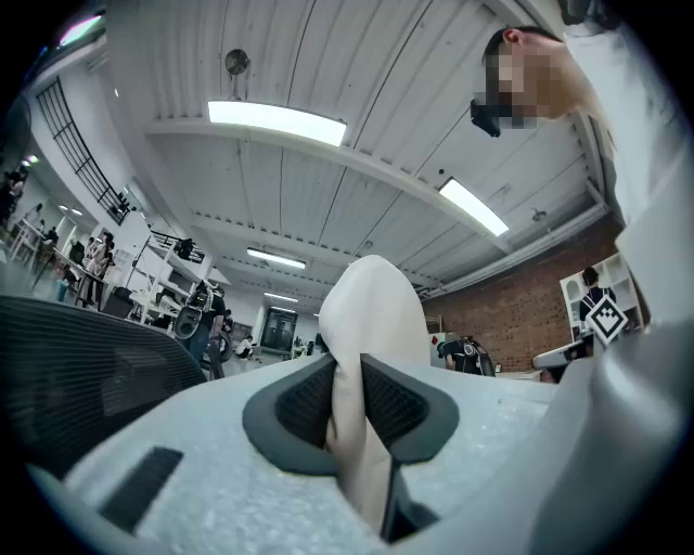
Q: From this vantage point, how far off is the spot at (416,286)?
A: Its depth is about 4.08 m.
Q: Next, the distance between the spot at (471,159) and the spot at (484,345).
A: I get 3.07 m.
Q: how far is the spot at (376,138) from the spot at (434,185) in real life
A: Best guess: 0.87 m.
